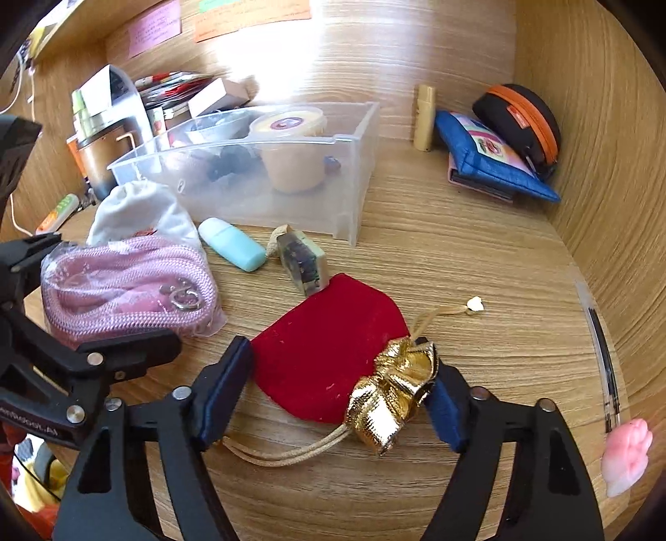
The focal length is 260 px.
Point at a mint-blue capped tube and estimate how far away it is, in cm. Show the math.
Location: (233, 246)
Edges: (222, 257), (241, 230)
Size in the image = √((241 - 222)² + (257 - 230)²) = 33 px
True size ≈ 2.3 cm
Depth = focal length × true size / size in the image = 260 × 2.3 / 33 = 18.1 cm
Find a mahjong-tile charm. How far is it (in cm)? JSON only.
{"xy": [304, 266], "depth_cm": 13.9}
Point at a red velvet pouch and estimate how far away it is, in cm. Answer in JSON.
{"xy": [325, 346], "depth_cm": 11.5}
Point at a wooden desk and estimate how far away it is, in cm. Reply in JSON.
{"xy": [479, 258], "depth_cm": 17.2}
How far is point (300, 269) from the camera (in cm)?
14.0
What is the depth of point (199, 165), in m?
0.162
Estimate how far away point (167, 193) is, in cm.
17.1
